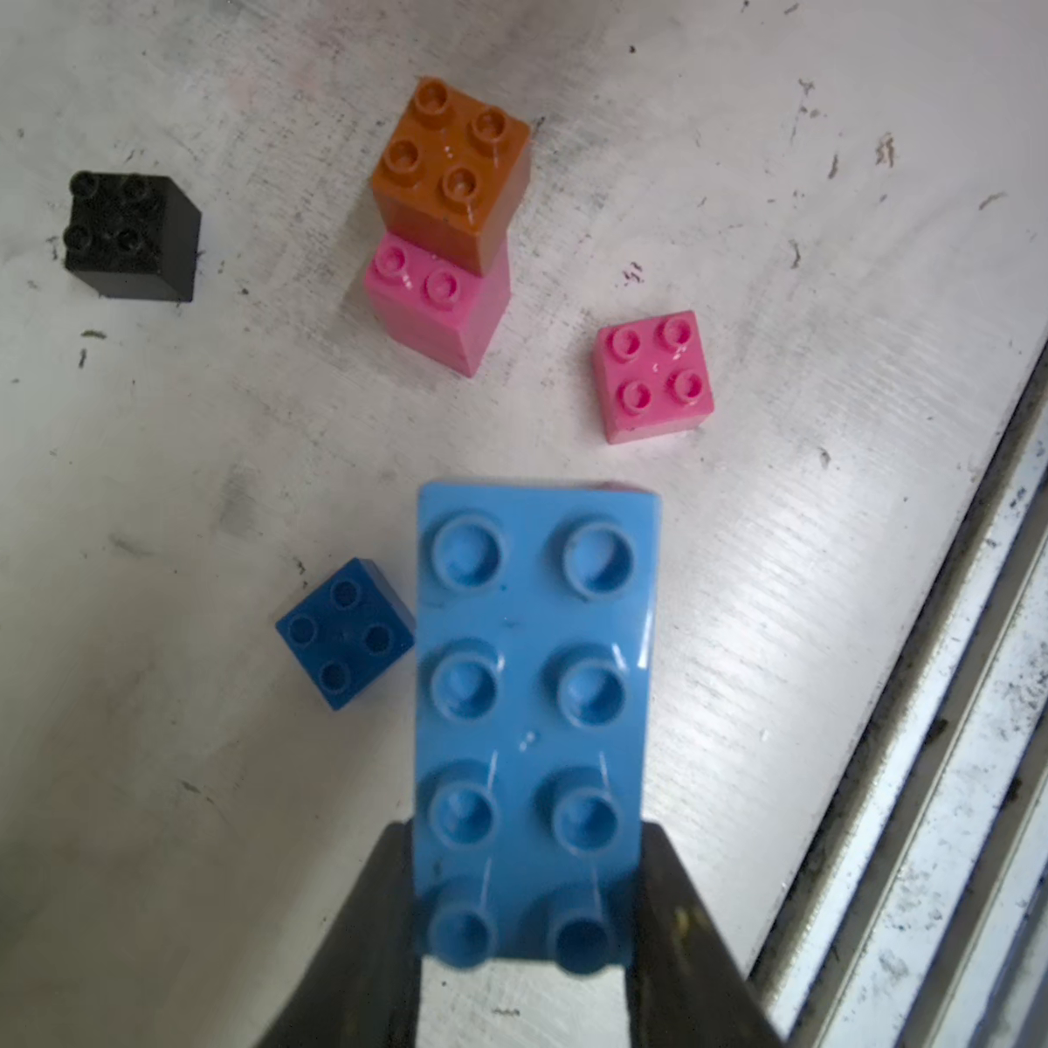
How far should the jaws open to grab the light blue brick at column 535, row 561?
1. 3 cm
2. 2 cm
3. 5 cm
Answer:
1
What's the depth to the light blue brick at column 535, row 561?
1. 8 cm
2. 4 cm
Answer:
1
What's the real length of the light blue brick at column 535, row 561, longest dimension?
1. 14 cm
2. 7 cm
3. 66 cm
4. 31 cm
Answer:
2
